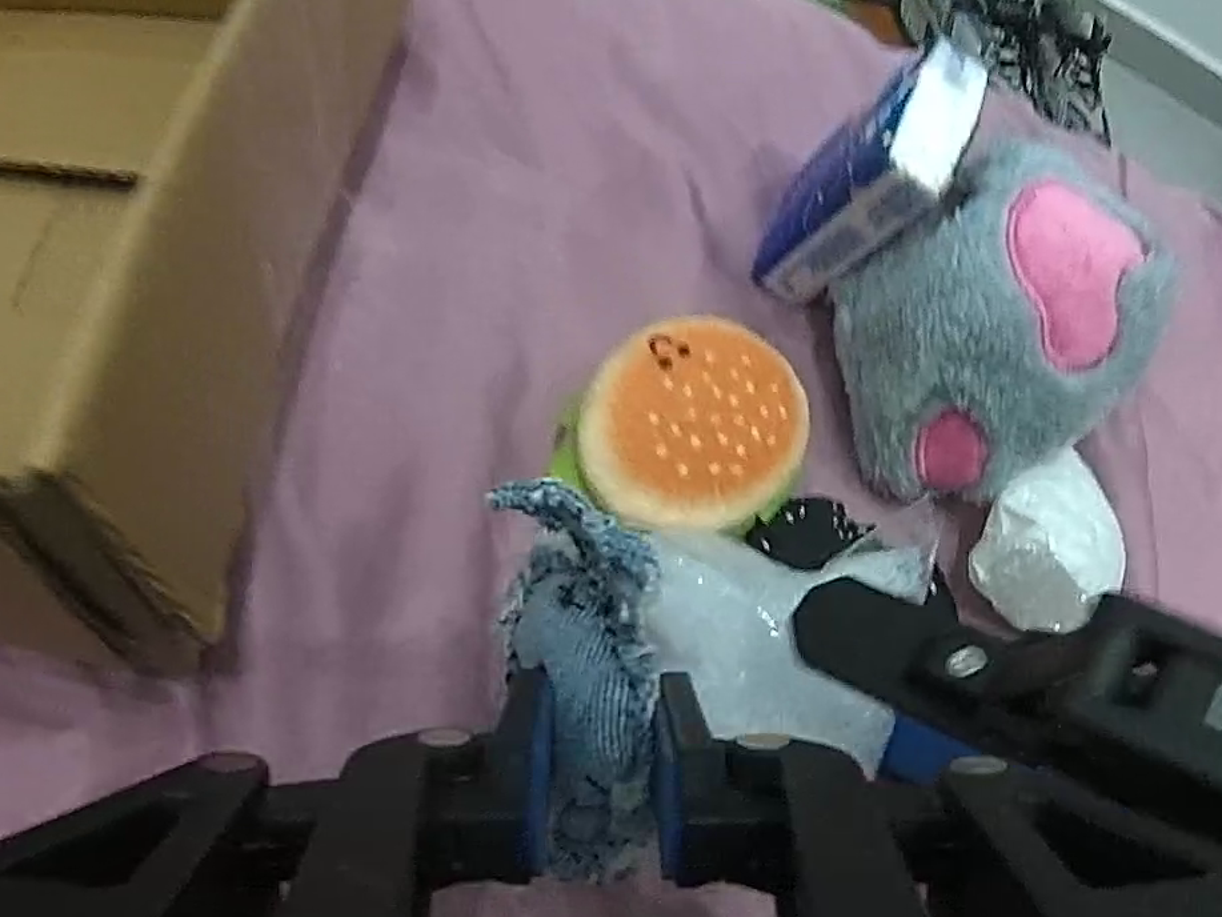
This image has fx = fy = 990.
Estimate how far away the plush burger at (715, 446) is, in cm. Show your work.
True span: about 5.0 cm
Endpoints: (599, 369), (787, 494)
Span in pixels = sqrt((787 - 599)^2 + (494 - 369)^2) = 226 px
Depth = focal length * true span / span in pixels = 990 * 5.0 / 226 = 21.9 cm
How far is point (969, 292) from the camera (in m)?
0.211
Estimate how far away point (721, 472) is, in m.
0.215
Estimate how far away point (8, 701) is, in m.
0.177
